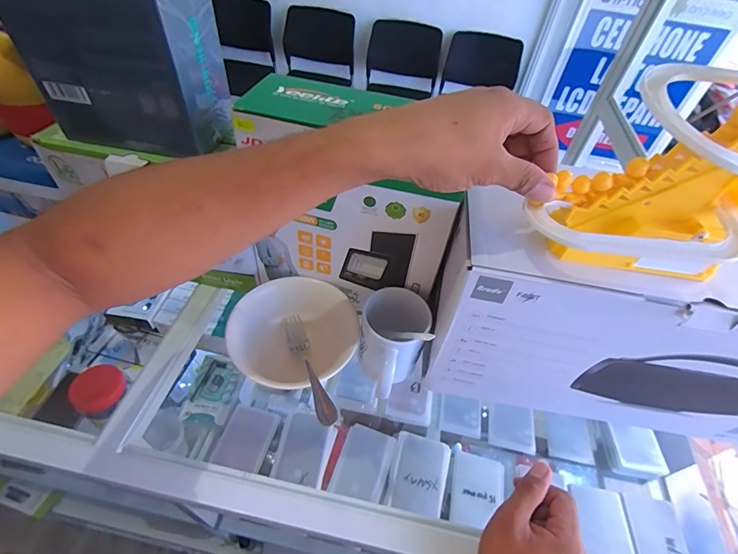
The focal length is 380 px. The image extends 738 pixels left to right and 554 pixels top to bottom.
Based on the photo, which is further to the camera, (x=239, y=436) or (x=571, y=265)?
(x=239, y=436)

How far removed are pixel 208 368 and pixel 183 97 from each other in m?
0.514

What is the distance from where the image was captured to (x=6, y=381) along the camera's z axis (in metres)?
0.221

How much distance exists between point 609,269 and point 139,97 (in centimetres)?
47.5

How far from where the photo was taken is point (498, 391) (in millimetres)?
452

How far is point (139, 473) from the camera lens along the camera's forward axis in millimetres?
393

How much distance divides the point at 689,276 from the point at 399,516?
354 millimetres

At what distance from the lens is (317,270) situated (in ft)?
1.630

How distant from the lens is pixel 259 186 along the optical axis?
25.4cm

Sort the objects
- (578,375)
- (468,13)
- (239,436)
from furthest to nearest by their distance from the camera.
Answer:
(468,13) > (239,436) > (578,375)

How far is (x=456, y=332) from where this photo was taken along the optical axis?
389 mm

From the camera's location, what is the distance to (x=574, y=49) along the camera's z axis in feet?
7.348

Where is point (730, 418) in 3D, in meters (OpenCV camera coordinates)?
(0.405, 0.159, 0.425)

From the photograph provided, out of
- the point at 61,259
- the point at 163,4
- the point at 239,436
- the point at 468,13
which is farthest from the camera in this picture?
the point at 468,13

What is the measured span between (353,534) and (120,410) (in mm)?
290

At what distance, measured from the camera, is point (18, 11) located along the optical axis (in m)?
0.345

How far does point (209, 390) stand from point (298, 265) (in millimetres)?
364

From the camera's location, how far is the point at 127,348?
0.711 metres

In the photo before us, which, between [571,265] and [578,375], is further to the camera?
[578,375]

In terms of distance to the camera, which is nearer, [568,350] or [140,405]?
[568,350]

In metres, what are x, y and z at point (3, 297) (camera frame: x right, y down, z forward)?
(-0.211, 0.012, 0.219)

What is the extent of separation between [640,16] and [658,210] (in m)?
1.248

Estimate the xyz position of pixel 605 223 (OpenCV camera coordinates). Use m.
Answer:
(0.199, -0.045, 0.318)
